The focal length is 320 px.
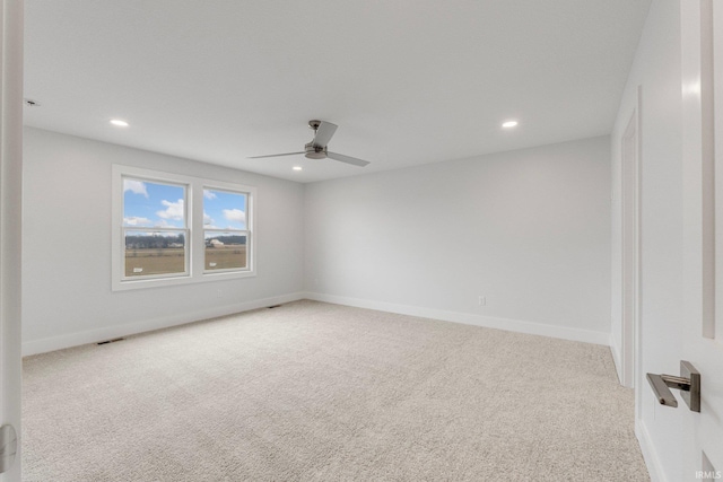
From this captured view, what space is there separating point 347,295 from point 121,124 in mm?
4250

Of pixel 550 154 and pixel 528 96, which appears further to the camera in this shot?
pixel 550 154

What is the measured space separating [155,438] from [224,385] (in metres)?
0.75

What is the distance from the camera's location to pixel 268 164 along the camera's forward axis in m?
5.05

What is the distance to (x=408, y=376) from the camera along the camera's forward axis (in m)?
2.94

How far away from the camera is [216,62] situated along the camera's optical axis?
2.23m

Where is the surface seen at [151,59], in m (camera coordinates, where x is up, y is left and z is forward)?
(1.25, 1.44, 2.19)

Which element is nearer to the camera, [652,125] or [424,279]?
[652,125]

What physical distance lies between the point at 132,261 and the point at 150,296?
0.54m

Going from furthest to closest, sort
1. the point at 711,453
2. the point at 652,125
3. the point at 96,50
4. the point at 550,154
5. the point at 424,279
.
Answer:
1. the point at 424,279
2. the point at 550,154
3. the point at 96,50
4. the point at 652,125
5. the point at 711,453

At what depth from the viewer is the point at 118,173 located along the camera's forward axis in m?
4.13

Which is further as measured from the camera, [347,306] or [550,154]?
[347,306]

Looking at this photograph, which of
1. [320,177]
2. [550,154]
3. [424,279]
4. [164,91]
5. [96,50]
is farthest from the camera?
[320,177]

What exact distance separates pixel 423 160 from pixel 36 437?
492cm

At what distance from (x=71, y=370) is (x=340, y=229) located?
4225mm

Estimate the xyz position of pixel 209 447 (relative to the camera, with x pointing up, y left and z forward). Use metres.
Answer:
(-1.27, 0.94, 1.96)

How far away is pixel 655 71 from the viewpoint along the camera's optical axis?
1591mm

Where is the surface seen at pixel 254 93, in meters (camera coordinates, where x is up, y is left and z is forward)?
(1.25, 0.90, 2.68)

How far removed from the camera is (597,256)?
382cm

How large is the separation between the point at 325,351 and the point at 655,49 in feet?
11.6

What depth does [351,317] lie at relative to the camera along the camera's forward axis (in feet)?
16.8

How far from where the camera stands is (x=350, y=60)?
2.20 meters

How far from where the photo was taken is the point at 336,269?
6.29 meters
